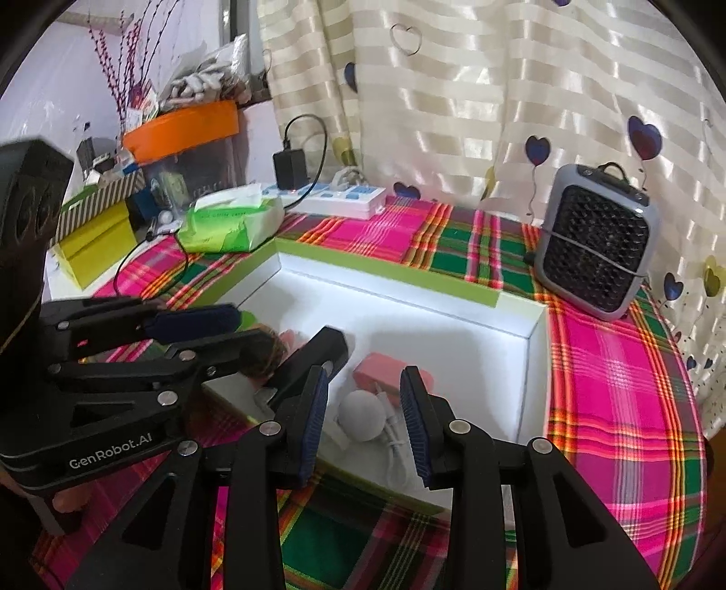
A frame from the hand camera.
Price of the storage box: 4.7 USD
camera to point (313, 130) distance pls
41.1 cm.
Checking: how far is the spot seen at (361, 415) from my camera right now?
12.8 cm.
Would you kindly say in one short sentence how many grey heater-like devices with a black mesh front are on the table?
There is one grey heater-like device with a black mesh front.
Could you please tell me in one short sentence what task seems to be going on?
A gripper seems to be reaching into an open box to pick up or place small items.
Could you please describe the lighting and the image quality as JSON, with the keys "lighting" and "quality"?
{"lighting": "bright", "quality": "mostly clear, with dark rounded corners"}
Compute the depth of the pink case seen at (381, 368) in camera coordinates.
15.6 cm.
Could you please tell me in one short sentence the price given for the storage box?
The price given for the storage box is 4.7 USD.
